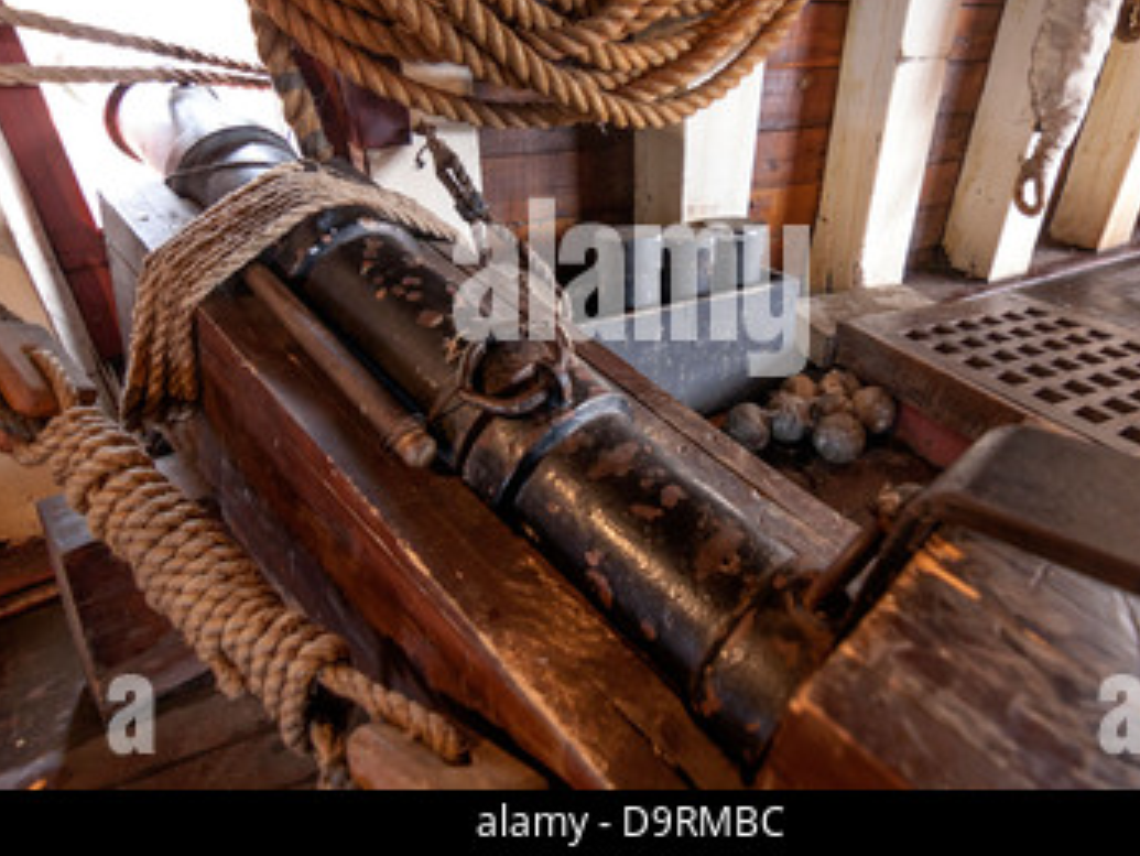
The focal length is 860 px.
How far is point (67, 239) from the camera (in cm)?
189.7
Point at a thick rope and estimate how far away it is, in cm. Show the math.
Pixel: (216, 589)
Opposite edges: (31, 355), (457, 761)
Size in the image = sqrt((457 - 31)^2 + (761 - 355)^2) = 588 px
Real size ≈ 64.0 cm
Depth = focal length * real size / size in the image = 860 * 64.0 / 588 = 93.6 cm
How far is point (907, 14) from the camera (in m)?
2.22
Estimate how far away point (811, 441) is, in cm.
207.3
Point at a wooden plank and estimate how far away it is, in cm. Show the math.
Pixel: (444, 576)
Opposite edges: (199, 338), (728, 781)
Size in the image = sqrt((728 - 199)^2 + (781 - 338)^2) = 690 px
Real size ≈ 67.7 cm
Depth = focal length * real size / size in the image = 860 * 67.7 / 690 = 84.4 cm
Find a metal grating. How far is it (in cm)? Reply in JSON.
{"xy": [1088, 375], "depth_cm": 200.1}
